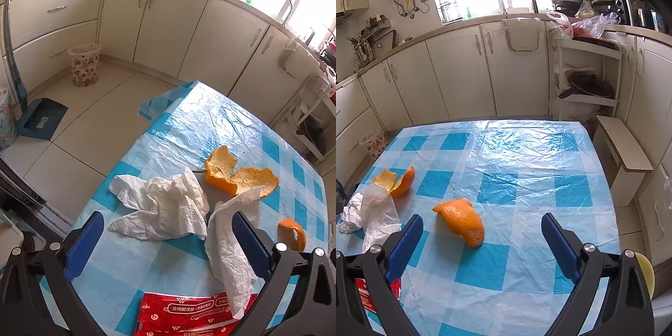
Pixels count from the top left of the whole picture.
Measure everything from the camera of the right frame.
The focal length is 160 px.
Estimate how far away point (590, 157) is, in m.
0.23
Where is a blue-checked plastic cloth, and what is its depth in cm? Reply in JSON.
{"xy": [521, 160], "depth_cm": 26.3}
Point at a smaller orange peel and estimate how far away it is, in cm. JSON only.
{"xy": [463, 219], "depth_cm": 17.7}
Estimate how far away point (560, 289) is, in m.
0.12
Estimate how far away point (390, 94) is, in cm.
104.6
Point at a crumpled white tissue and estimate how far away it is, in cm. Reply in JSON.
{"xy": [352, 216], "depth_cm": 20.0}
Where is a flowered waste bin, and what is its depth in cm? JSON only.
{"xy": [374, 144], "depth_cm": 98.3}
